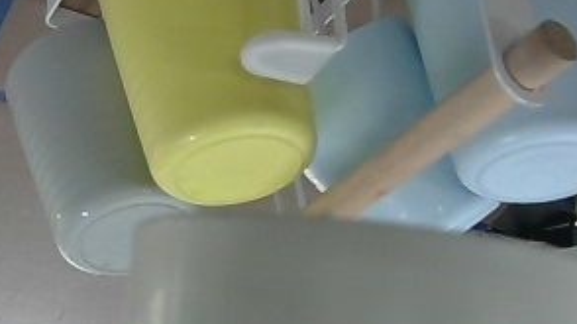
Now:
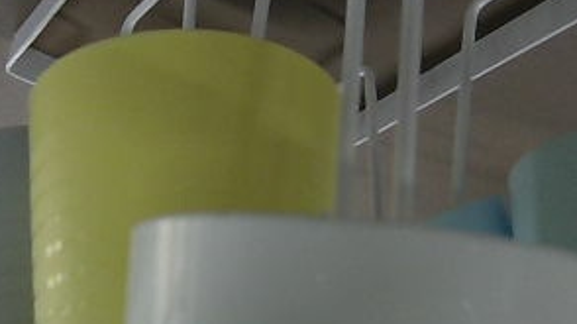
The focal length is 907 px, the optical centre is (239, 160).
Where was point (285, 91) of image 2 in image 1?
out of view
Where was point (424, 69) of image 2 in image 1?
out of view
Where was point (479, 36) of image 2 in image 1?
out of view
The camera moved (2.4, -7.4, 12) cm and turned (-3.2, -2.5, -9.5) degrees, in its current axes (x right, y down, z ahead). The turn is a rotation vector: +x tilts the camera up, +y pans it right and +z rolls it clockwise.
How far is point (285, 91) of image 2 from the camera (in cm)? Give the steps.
Match in image 1: out of view, so can't triangulate
Depth ≈ 18.4 cm
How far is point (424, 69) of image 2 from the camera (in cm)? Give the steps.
Match in image 1: out of view, so can't triangulate
Depth ≈ 32.6 cm
